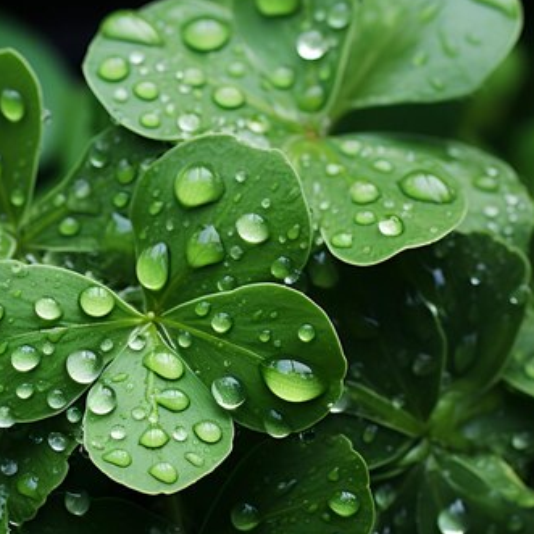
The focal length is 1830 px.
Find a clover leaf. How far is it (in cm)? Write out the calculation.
Location: (326, 78)
Endpoints: (104, 26), (529, 204)
Size in the image = √((529 − 104)² + (204 − 26)²) = 461 px
Real size ≈ 3.6 cm
Distance from the camera = focal length × real size ÷ size in the image = 1830 × 3.6 ÷ 461 = 14.3 cm
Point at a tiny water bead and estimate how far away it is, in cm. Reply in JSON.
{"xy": [292, 379], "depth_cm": 12.2}
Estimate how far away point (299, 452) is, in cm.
12.7
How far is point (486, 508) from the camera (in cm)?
13.4
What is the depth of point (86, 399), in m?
0.125
